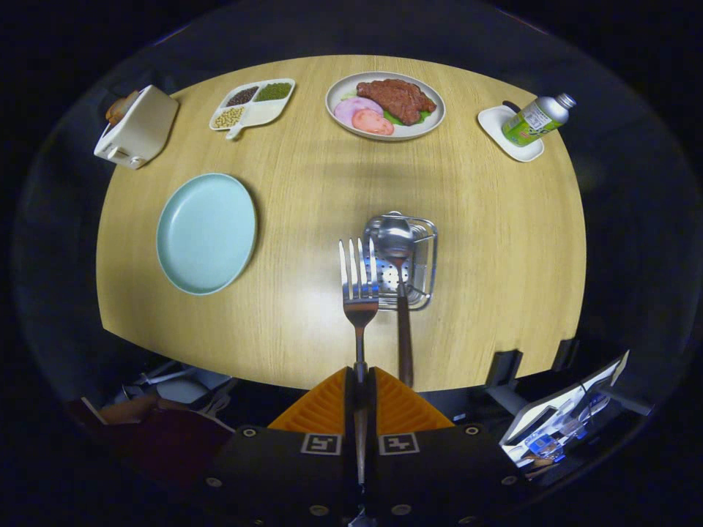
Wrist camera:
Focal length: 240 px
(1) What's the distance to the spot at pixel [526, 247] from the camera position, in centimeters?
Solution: I'd say 31.2 centimeters.
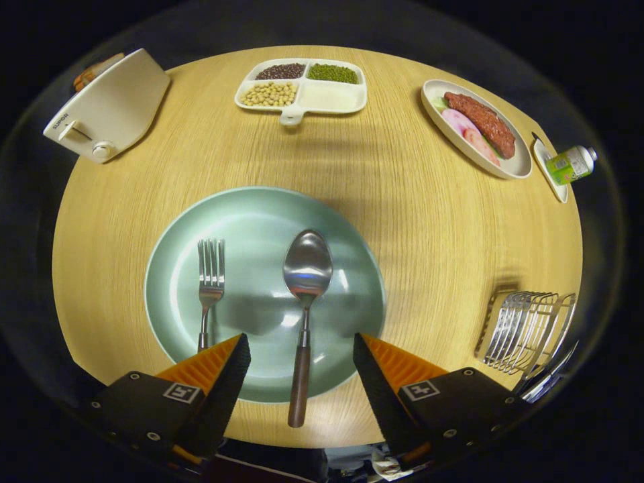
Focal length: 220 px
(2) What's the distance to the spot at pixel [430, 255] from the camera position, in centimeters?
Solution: I'd say 19.0 centimeters.
